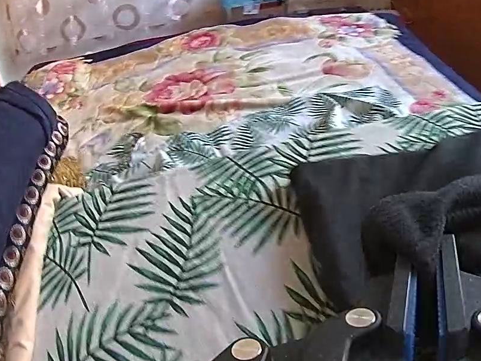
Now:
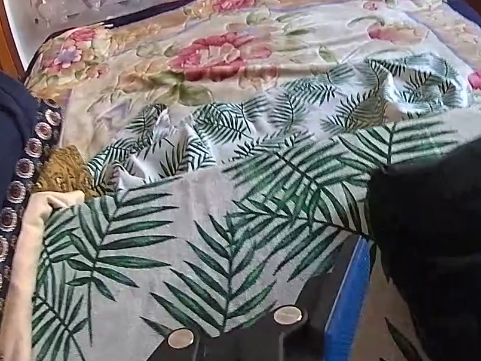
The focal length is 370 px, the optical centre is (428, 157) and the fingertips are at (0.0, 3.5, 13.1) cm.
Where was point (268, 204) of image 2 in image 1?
[220, 189]
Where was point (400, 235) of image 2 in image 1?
[304, 204]
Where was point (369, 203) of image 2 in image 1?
[289, 188]
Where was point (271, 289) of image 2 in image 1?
[218, 242]
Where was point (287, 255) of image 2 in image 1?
[229, 221]
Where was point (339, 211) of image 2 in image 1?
[268, 194]
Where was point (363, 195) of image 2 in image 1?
[286, 183]
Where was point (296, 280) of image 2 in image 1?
[234, 236]
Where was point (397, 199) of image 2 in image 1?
[305, 183]
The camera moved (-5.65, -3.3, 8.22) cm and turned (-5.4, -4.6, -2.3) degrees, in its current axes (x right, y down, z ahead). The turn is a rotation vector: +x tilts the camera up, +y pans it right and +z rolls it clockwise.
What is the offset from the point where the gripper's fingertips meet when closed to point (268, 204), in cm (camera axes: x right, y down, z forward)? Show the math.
In image 1: (220, 189)
Lens distortion: large, but it mostly cancels out here
Corrected for the turn = (220, 189) rotated by (5.4, 4.6, 2.3) degrees = (258, 146)
Disparity in y = 146 - 204 = -58 px
Pixels from centre = 146 - 157 = -11 px
Depth = (focal length * move down - pixels from centre * move ahead) / disparity = (370 * (-3.3) - (-11) * 8.22) / (-58) = (-1221 - (-90.42)) / (-58) = -1130.58 / (-58) = 19.5 cm
Right of the camera ~ -9.1 cm
Down from the camera ~ 2.7 cm
From the fingertips = (right, down, depth) - fingertips = (-9.1, 2.7, 19.5) - (0.0, 3.5, 13.1) = (-9.1, -0.8, 6.4) cm
Between the fingers? no
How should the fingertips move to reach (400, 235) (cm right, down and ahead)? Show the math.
In image 1: (304, 204)
Lens distortion: small
Corrected for the turn = (304, 204) rotated by (5.4, 4.6, 2.3) degrees = (336, 164)
Disparity in y = 164 - 235 = -71 px
Pixels from centre = 164 - 157 = 7 px
Depth = (focal length * move down - pixels from centre * move ahead) / disparity = (370 * (-3.3) - 7 * 8.22) / (-71) = (-1221 - 57.54) / (-71) = -1278.54 / (-71) = 18.0 cm
Right of the camera = (x - centre x) * depth / focal length = (400 - 428) * 18.0 / 370 = -1.4 cm
Down from the camera = (y - centre y) * depth / focal length = (235 - 157) * 18.0 / 370 = 3.8 cm
From the fingertips = (right, down, depth) - fingertips = (-1.4, 3.8, 18.0) - (0.0, 3.5, 13.1) = (-1.4, 0.3, 4.9) cm
Between the fingers? no
